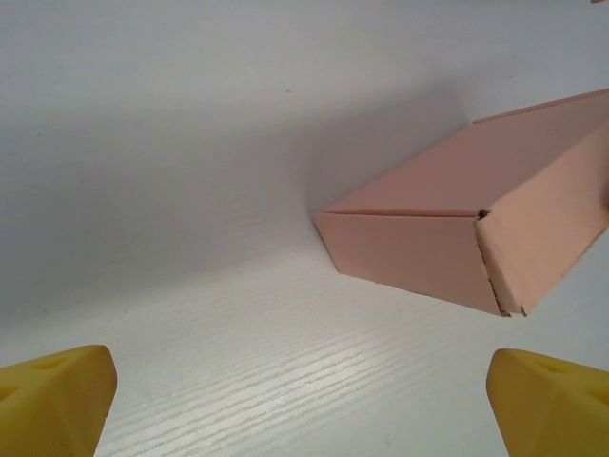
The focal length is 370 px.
| the spot at <147, 344> vs the spot at <410, 152> farther | spot at <410, 152> |
| the spot at <30, 423> distance from viewpoint (millimeters) | 66 |
| measured depth of the spot at <271, 156> (millimeters) | 205 |
| the spot at <584, 290> camera range (millimeters) | 324 |
| the spot at <486, 172> or the spot at <341, 189> nearer camera | spot at <486, 172> |
| the spot at <486, 172> to the spot at <271, 156> straight line (millimeters) | 108 |
| Distance (the spot at <341, 189>, the spot at <584, 290>) (millimeters) | 259 |
